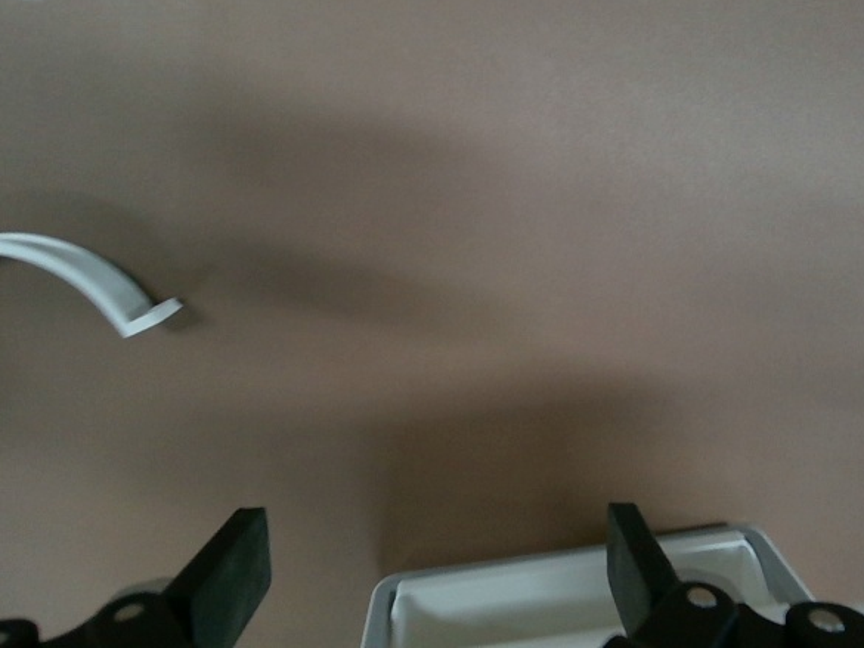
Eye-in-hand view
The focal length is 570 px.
The white curved strip seen at column 89, row 272: nearer than 190 mm to the end effector's fingertips? No.
